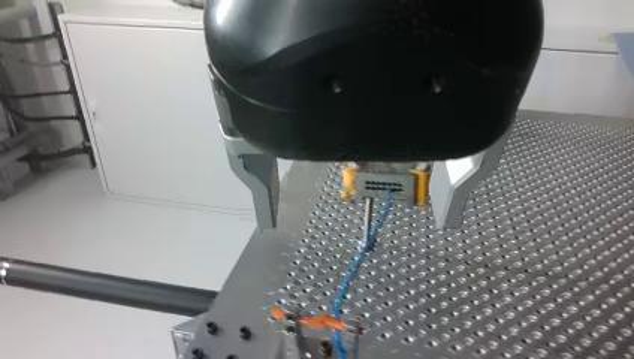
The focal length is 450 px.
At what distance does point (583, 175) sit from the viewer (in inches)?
26.27

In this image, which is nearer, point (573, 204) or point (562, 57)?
point (573, 204)

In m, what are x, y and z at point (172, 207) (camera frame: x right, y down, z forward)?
(-0.600, 0.072, 1.845)

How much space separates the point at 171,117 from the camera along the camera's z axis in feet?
5.367

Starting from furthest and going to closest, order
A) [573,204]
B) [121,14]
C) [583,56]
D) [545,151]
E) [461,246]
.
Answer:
[121,14] → [583,56] → [545,151] → [573,204] → [461,246]

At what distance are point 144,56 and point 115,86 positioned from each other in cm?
17.6

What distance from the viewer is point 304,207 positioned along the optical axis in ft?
1.906

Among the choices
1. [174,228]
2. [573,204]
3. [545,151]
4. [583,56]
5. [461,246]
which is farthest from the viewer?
[174,228]

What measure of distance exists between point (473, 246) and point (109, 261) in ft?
4.521

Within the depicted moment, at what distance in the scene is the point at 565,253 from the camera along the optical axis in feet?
1.656

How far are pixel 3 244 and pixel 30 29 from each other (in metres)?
0.846

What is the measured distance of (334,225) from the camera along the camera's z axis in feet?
1.792

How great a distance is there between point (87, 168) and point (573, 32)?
6.540 feet

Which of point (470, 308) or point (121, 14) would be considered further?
point (121, 14)

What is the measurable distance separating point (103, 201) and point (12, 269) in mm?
1472

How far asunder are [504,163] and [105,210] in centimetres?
159.8

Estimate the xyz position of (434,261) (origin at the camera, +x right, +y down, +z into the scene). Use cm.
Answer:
(12.2, 7.7, 49.1)

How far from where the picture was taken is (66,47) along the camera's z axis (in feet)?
5.182

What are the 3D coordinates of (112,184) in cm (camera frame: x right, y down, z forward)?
(-84.3, -1.9, 185.0)

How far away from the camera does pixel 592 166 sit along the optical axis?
0.694 m

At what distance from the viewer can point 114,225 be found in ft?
5.672

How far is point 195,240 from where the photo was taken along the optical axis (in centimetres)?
165.5

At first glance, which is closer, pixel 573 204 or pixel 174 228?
pixel 573 204
